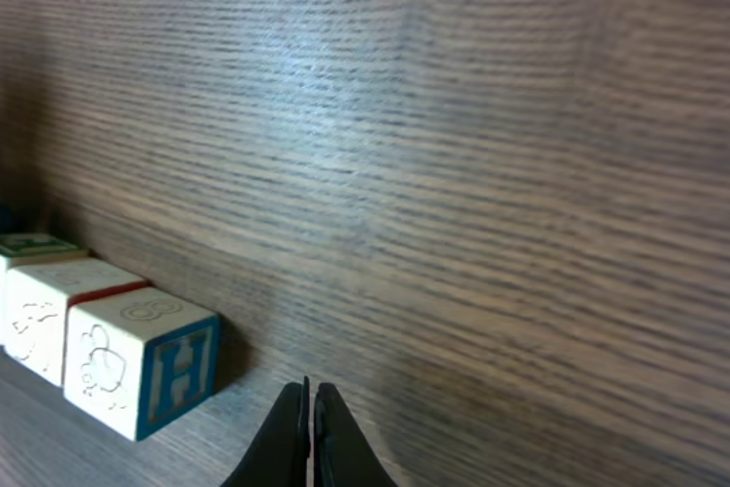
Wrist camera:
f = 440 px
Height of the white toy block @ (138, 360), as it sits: 3.0 centimeters
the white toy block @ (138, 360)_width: 4.1 centimeters
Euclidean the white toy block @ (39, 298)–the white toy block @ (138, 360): 4.1 centimeters
